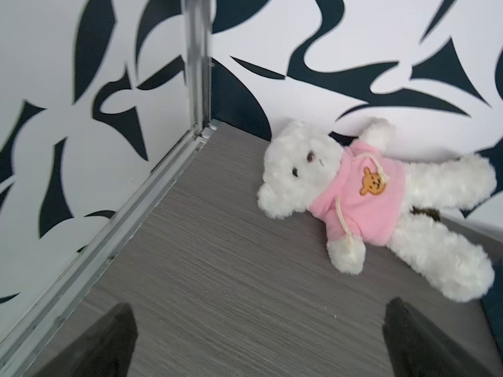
From the viewpoint of this photo, the white plush bear at (364, 192) is 34.8 centimeters away.
With respect to the gripper tips, the lateral displacement of the white plush bear at (364, 192) is 14.2 centimeters right.
